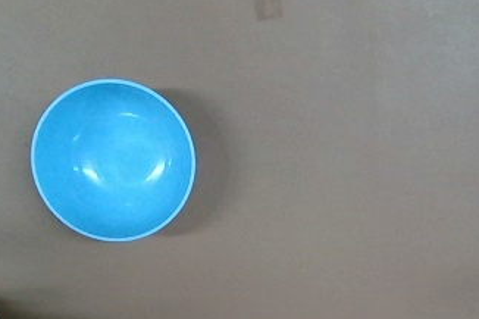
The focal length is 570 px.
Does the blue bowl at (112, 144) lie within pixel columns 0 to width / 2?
Yes.
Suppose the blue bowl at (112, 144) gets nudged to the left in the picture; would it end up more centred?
No.
